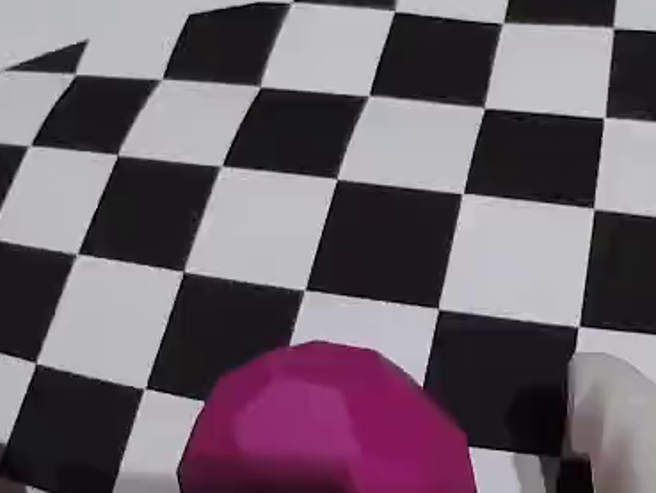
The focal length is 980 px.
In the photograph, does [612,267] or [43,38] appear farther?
[43,38]

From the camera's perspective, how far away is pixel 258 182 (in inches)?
6.18

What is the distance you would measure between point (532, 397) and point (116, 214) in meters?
0.075

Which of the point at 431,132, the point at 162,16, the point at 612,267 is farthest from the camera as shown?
the point at 162,16

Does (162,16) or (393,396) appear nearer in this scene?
(393,396)

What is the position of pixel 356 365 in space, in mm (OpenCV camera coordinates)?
(3, 13, 104)

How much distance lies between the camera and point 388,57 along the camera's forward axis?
0.168 meters

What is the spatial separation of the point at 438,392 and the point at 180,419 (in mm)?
37

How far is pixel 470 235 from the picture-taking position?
144 mm

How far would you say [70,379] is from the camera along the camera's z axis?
143 millimetres

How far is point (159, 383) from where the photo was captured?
0.458 feet

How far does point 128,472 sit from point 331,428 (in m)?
0.047

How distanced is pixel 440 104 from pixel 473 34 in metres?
0.017

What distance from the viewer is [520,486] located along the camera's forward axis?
0.397 feet

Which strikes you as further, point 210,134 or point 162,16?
point 162,16

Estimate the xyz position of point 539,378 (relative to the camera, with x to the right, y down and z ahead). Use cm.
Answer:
(2.8, 1.8, 12.9)

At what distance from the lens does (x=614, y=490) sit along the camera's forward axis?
0.291ft

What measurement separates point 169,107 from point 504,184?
62mm

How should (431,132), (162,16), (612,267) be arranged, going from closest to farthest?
(612,267) → (431,132) → (162,16)

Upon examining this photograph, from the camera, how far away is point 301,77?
16.9 cm

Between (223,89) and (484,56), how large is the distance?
0.153 feet

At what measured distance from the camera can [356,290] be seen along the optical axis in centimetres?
14.2

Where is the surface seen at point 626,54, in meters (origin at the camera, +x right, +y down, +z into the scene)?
(0.050, -0.033, 0.159)
